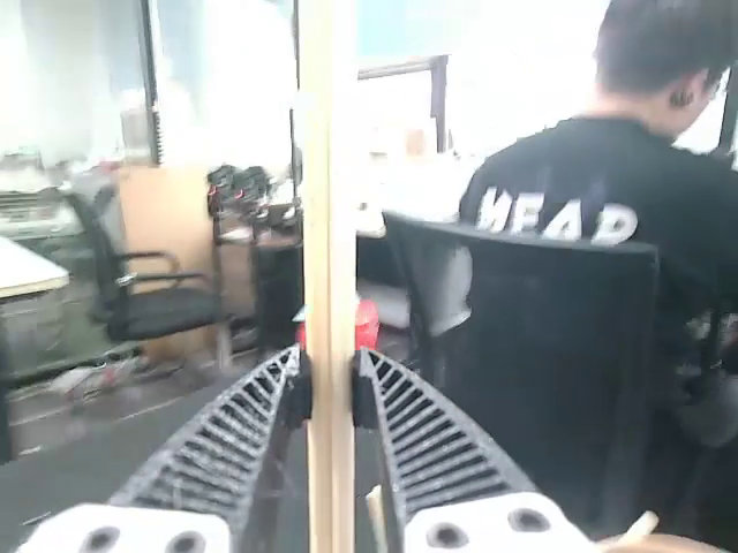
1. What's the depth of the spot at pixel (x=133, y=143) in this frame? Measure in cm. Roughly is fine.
About 243 cm from the camera.
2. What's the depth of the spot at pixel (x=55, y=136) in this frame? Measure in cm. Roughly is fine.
About 223 cm from the camera.
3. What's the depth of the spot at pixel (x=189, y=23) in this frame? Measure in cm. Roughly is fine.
About 250 cm from the camera.
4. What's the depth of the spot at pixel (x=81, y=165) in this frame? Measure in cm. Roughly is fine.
About 230 cm from the camera.
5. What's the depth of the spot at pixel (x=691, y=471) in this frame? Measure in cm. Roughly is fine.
About 78 cm from the camera.
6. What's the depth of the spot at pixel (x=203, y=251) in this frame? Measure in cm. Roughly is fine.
About 220 cm from the camera.
